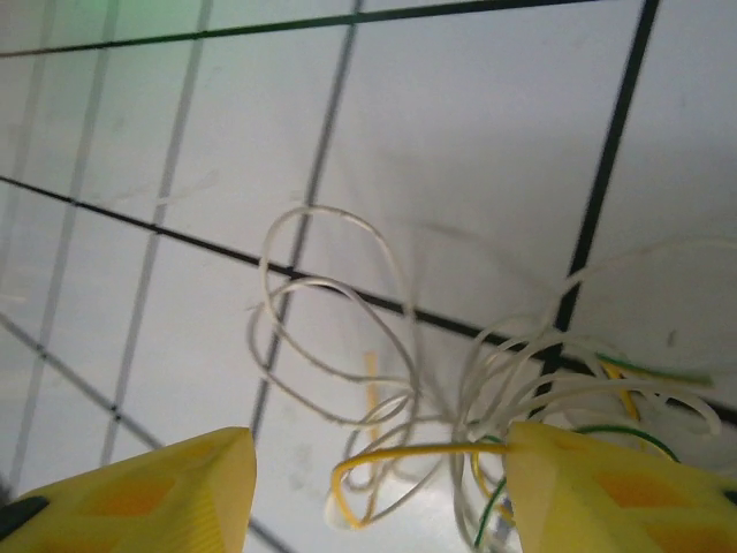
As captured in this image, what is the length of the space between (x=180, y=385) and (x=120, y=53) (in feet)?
0.668

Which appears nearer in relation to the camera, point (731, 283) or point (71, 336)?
point (731, 283)

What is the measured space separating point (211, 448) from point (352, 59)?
147 millimetres

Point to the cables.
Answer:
(461,404)

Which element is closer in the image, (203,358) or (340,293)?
(340,293)

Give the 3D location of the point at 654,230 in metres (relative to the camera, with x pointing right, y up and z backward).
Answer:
(0.071, 0.012, -0.112)

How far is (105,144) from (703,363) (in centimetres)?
30.6

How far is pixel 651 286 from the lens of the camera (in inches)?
4.39

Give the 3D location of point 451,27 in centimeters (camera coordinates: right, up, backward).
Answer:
(2.8, 8.3, -14.8)

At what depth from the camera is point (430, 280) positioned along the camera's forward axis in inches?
5.71

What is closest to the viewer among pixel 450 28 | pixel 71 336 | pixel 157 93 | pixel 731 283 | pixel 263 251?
pixel 731 283

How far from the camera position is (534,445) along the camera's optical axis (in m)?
0.078

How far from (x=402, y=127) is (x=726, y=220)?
96 millimetres

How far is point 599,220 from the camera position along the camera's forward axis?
11.9 centimetres

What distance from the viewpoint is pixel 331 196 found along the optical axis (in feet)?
0.559

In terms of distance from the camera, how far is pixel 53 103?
0.318 metres

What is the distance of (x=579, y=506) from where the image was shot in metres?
0.062

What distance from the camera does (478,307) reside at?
0.444 ft
